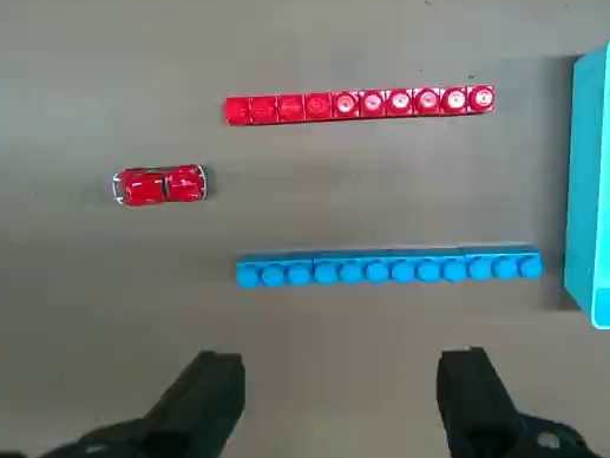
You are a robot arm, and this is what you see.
distance from the blue bar at (387, 269) to the channel at (380, 185) (cm): 10.7
depth to the blue bar at (387, 269) (cm): 56.7
estimated depth of the channel at (380, 185) (cm): 58.4
